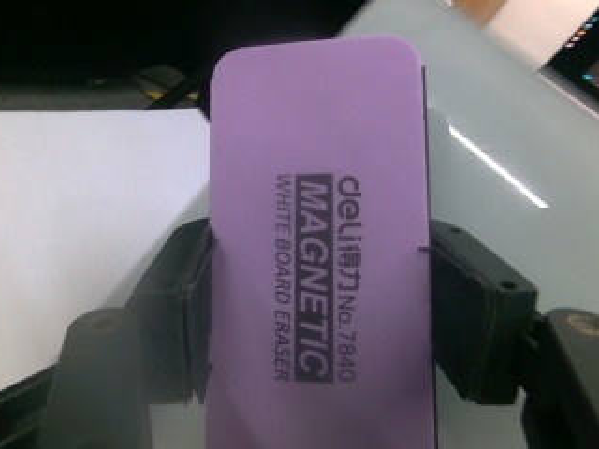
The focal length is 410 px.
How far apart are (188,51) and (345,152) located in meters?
1.806

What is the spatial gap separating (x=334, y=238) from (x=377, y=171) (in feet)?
0.052

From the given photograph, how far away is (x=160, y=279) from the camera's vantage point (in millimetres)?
68

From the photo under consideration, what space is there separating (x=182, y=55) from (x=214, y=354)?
1.815 meters

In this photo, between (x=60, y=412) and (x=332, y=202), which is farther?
(x=332, y=202)

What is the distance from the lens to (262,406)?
0.082 meters

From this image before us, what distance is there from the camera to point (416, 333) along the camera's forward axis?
0.261 ft

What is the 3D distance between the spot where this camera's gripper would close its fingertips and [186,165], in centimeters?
37.1

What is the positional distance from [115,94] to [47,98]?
27.1 cm

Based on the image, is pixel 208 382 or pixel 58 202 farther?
pixel 58 202

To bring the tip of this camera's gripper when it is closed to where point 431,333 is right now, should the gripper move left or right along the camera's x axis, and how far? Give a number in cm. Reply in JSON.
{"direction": "right", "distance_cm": 2.3}

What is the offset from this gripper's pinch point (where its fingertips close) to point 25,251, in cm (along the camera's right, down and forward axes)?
(-21.0, 1.4, 18.3)

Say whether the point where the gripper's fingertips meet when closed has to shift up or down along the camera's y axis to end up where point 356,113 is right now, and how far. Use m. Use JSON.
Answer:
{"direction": "up", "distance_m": 0.029}

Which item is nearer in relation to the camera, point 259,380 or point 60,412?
point 60,412

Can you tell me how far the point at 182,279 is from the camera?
68 millimetres

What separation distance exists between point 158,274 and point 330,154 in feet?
0.133

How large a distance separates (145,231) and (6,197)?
4.40 inches

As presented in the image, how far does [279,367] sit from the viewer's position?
0.082 meters

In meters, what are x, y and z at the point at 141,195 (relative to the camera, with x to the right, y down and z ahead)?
(-0.155, -0.028, 0.391)

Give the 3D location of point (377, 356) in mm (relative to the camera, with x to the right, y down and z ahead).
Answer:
(15, 26, 80)

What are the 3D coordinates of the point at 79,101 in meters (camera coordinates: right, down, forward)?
(-0.851, -0.475, 1.523)

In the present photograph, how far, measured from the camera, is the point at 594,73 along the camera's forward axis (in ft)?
4.597

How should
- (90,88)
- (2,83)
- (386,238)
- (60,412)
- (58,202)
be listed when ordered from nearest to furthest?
(60,412) → (386,238) → (58,202) → (2,83) → (90,88)

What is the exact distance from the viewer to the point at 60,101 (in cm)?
147.4

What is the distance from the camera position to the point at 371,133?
0.272ft

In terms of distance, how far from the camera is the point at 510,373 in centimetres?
7.0

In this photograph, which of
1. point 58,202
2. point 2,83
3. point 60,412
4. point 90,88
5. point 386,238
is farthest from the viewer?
point 90,88
